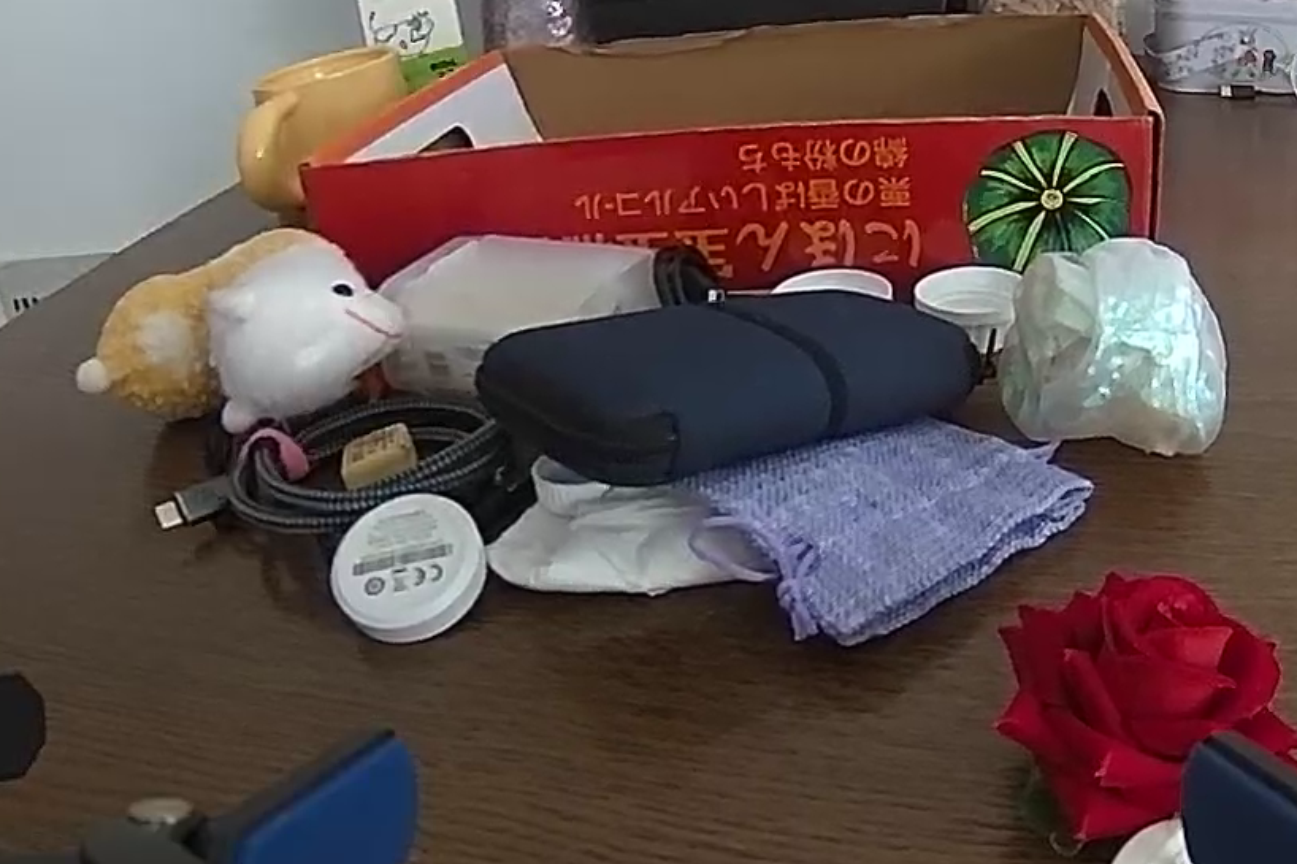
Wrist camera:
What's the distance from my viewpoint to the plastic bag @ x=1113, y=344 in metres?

0.295 m

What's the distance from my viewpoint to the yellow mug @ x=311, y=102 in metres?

0.611 m

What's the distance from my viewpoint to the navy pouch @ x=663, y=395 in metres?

0.269 m

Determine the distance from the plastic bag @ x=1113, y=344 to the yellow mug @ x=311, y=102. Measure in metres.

0.509 m

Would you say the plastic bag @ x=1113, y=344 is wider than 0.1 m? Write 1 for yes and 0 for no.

0

